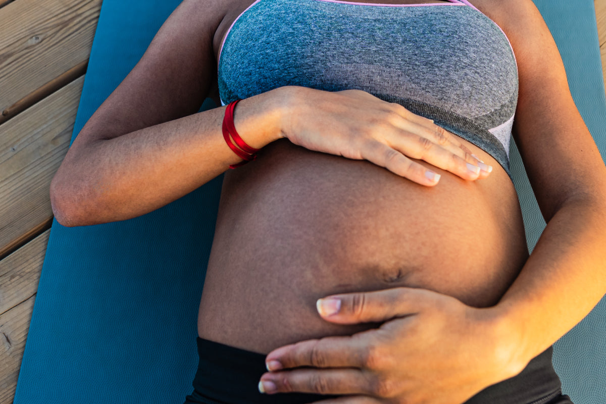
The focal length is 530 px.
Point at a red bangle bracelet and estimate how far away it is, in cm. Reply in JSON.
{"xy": [236, 137], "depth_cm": 47.7}
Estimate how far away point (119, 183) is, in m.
0.486
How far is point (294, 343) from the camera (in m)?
0.429
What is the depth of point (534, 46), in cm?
55.8
